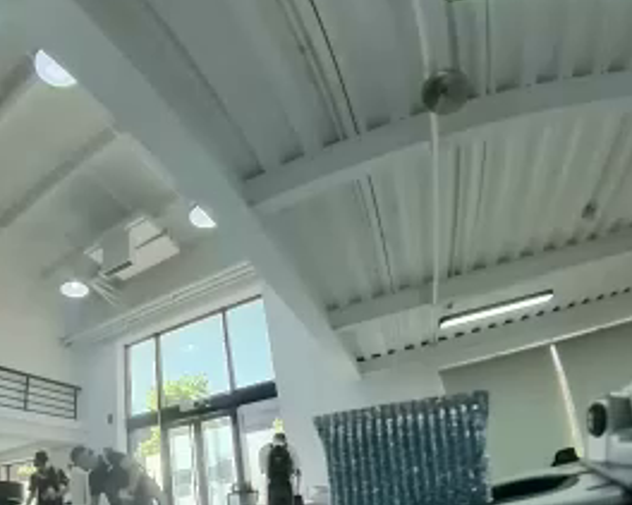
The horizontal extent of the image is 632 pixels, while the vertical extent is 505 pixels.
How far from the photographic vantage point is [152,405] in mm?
5970

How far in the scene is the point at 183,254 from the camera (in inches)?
253.35

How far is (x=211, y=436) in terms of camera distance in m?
5.404

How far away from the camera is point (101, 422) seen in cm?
587.4

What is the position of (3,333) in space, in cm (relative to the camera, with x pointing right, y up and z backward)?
(-604.9, -117.9, -526.3)

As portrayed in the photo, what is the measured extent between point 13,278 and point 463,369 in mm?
8330

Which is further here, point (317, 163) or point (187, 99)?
point (317, 163)

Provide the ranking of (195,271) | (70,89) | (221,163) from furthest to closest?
1. (195,271)
2. (70,89)
3. (221,163)

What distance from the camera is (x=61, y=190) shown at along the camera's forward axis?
15.614 feet

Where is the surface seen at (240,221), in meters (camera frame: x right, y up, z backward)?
(-0.423, 0.188, -2.103)

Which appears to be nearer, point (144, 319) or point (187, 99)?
point (187, 99)

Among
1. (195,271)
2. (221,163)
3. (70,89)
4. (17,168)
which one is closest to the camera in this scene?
(221,163)

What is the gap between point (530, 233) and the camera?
332.4 cm

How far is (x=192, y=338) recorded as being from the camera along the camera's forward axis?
647.8 cm

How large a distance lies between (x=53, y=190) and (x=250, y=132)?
4.440 meters

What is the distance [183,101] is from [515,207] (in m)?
2.556

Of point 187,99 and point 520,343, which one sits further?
point 520,343

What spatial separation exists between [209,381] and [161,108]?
18.316 ft

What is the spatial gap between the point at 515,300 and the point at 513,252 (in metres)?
0.598

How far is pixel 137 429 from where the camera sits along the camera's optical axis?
223.86 inches

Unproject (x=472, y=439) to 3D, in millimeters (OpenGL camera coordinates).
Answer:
(75, -78, -147)

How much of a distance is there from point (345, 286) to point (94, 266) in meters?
5.125

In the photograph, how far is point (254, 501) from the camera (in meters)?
4.477
